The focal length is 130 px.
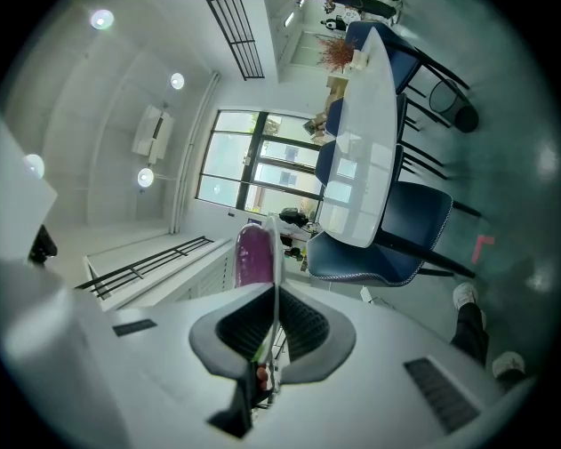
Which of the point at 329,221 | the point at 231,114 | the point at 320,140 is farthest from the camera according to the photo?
the point at 231,114

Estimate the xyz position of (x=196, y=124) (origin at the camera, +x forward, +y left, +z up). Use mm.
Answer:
(3600, 2945, 3501)

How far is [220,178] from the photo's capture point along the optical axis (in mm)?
4458

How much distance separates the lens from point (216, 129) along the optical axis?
418.9 centimetres

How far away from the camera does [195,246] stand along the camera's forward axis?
375.0cm

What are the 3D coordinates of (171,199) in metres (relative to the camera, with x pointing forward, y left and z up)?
(4.068, 4.000, 0.890)

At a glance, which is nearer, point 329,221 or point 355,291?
point 329,221

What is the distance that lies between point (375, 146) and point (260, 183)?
14.151 ft

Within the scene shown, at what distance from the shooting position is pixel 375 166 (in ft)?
1.147

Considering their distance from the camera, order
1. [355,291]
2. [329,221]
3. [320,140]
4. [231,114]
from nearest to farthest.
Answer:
[329,221] → [355,291] → [320,140] → [231,114]

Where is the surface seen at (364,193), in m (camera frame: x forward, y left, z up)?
(0.401, -0.278, 0.102)

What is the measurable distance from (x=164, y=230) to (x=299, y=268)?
4.890 m

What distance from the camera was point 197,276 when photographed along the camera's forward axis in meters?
2.423

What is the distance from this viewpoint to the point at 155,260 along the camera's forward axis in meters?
2.425

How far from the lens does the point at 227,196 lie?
452.9cm

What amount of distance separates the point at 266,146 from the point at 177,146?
3228 mm

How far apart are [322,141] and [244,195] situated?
3083 mm

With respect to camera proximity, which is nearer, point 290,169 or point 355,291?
point 355,291

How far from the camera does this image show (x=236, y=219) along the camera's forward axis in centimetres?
439.2

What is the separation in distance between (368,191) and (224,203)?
4.827 meters

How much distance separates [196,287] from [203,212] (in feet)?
9.189

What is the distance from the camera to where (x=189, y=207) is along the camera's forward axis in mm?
4458

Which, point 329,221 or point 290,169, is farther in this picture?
point 290,169
